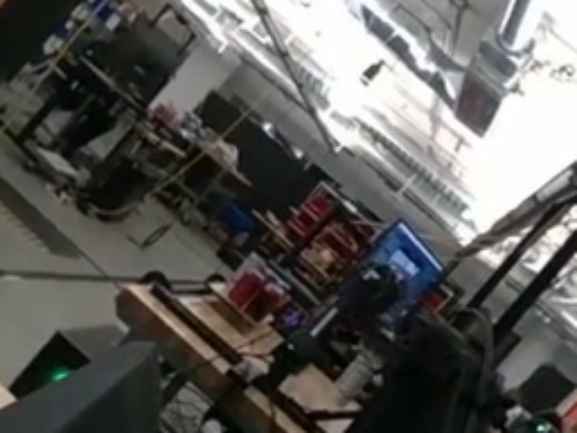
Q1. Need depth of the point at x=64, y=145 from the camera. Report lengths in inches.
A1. 230.2

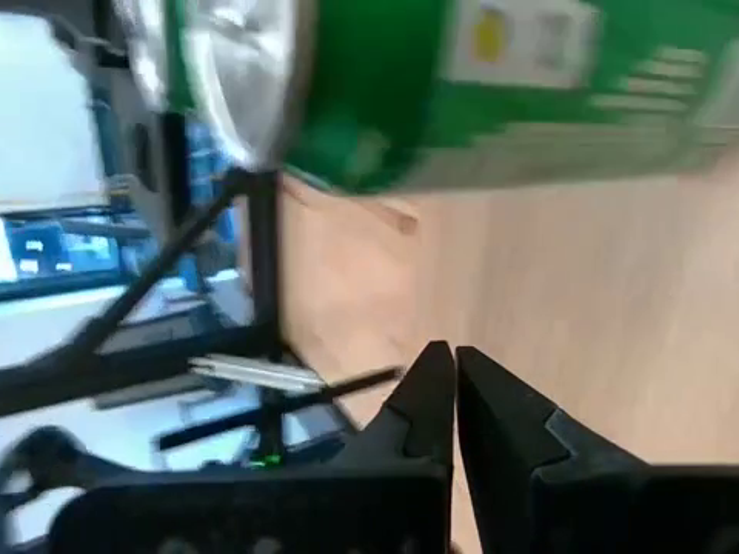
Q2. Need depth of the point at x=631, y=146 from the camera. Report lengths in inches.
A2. 4.3

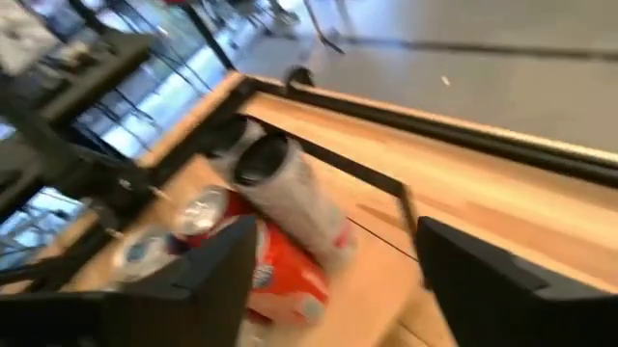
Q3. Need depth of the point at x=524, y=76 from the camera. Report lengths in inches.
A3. 61.7

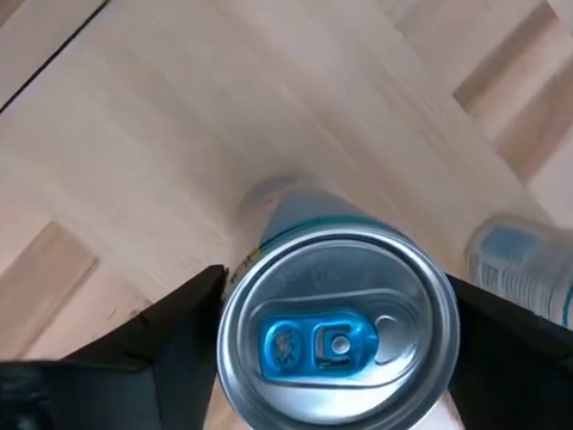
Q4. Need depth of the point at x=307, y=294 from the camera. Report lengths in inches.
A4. 3.2

